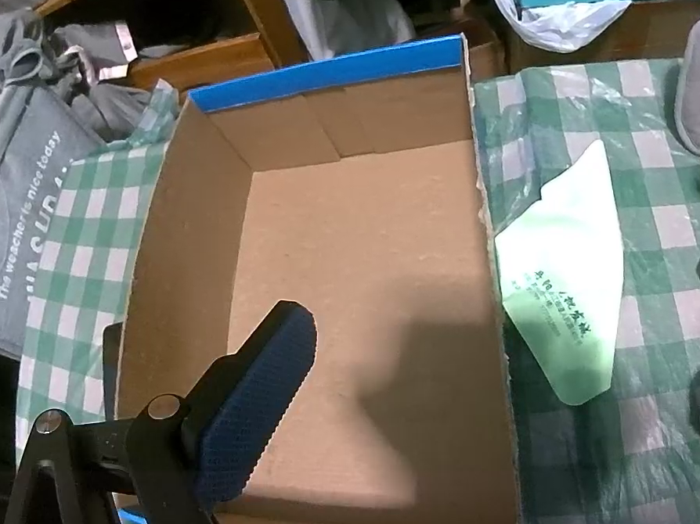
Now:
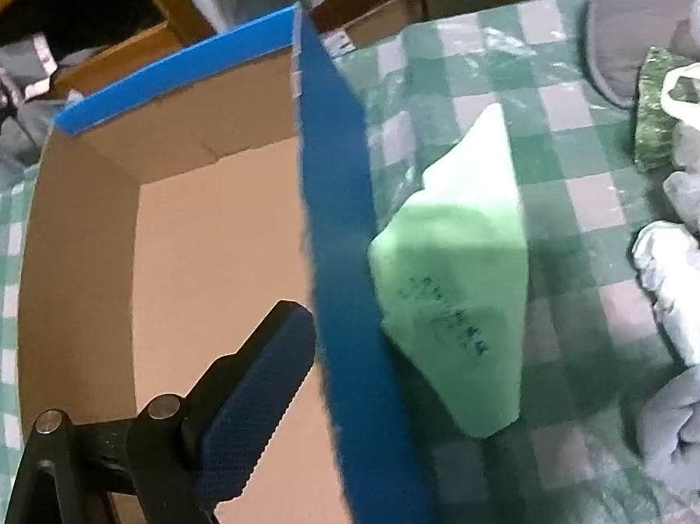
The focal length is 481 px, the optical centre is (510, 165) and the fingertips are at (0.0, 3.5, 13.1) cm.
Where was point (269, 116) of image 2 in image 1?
[405, 127]
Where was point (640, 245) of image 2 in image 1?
out of view
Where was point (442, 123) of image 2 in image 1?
[556, 152]
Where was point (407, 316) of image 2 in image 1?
[524, 300]
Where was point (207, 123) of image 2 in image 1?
[340, 125]
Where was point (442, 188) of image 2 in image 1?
[555, 202]
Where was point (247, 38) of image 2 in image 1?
[404, 56]
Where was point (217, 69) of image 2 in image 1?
[371, 77]
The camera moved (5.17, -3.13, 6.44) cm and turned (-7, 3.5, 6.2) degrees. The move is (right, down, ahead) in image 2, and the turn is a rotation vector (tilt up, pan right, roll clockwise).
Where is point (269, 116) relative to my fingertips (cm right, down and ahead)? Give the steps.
Same point in image 1: (405, 127)
Lens distortion: too large to triangulate
Depth by eye ≈ 29.4 cm
Right of the camera ≈ -16.2 cm
Down from the camera ≈ -3.3 cm
Offset = (right, down, depth) - fingertips = (-16.2, -3.3, 29.4) - (0.0, 3.5, 13.1) = (-16.2, -6.8, 16.3) cm
Between the fingers? no
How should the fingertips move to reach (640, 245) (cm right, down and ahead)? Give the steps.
Same point in image 1: out of view, so can't triangulate
Depth by eye ≈ 25.6 cm
Right of the camera ≈ 7.2 cm
Down from the camera ≈ 4.5 cm
Offset = (right, down, depth) - fingertips = (7.2, 4.5, 25.6) - (0.0, 3.5, 13.1) = (7.2, 1.0, 12.5) cm
Between the fingers? no
